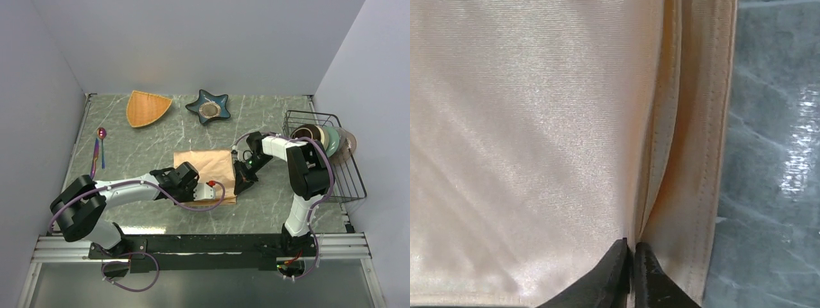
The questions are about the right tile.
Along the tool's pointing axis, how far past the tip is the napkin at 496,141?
1.5 inches.
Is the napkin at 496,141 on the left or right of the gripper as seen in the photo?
Left.
